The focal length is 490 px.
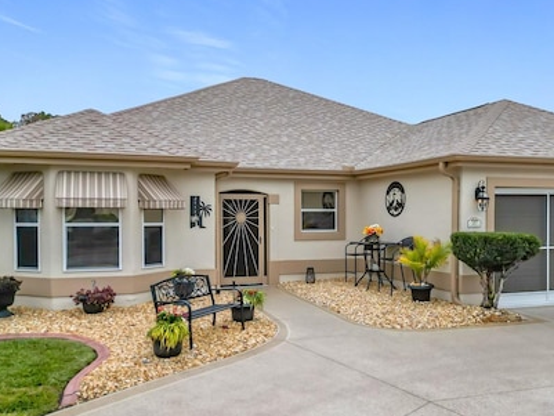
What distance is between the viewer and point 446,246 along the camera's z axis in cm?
1095

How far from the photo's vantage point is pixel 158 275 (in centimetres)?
1256

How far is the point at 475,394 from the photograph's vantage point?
574 cm

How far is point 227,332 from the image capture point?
356 inches

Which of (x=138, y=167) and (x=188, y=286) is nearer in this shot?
(x=188, y=286)

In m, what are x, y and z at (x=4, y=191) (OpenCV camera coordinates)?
(-5.99, -0.35, 11.66)

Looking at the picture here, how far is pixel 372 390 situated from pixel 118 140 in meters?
8.77

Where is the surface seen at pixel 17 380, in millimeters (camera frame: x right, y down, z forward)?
(-3337, 2251, 6693)

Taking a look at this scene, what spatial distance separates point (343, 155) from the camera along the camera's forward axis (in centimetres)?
1658

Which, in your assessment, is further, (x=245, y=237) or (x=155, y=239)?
(x=245, y=237)

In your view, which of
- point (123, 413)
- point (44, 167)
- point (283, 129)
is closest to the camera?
point (123, 413)

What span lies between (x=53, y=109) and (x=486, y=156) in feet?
172

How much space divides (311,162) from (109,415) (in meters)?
11.2

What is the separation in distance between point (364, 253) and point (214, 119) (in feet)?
24.9

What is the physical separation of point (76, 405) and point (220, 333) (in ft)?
10.6

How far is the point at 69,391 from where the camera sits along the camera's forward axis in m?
6.26

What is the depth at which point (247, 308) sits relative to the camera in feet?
31.3

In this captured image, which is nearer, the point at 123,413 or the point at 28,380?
the point at 123,413

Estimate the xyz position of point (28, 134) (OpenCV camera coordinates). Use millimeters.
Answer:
(-5528, -1629, 11777)

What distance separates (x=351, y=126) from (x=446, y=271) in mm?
9055

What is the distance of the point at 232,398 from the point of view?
5.96 metres

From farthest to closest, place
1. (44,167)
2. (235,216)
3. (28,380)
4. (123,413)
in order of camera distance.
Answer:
(235,216), (44,167), (28,380), (123,413)

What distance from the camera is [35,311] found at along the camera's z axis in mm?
11318
